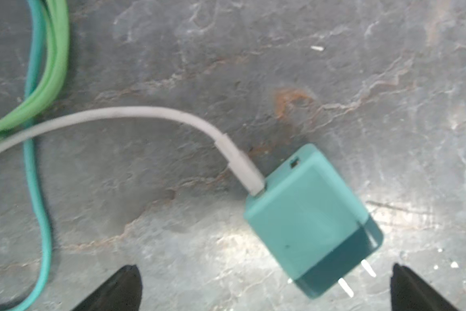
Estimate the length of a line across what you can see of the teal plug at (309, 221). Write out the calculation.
True span ≈ 3.9 cm
Edge pixels: (271, 253), (350, 189)
Apparent span = √((350 - 271)² + (253 - 189)²) = 102 px
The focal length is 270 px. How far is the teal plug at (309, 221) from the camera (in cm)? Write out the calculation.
Distance from the camera = focal length · true span / apparent span = 270 · 3.9 / 102 = 10.3 cm
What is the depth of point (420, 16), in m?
0.122
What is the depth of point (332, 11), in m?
0.121
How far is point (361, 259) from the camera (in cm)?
10.8
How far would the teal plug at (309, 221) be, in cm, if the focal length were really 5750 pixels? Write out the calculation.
Distance from the camera = focal length · true span / apparent span = 5750 · 3.9 / 102 = 219.9 cm
